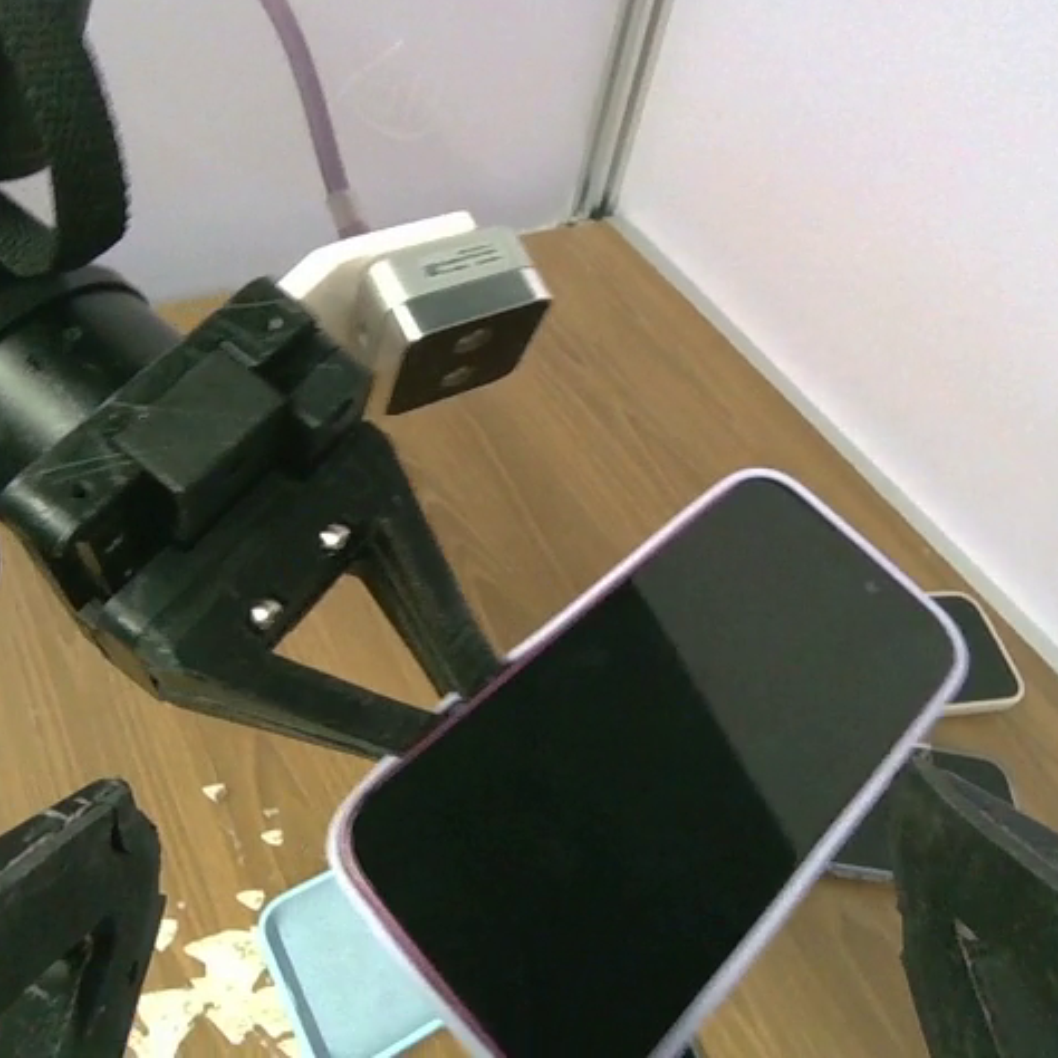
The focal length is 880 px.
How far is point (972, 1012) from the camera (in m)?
0.080
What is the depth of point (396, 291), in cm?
19.9
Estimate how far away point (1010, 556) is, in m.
0.561
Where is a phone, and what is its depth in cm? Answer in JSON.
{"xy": [661, 768], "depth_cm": 18.6}
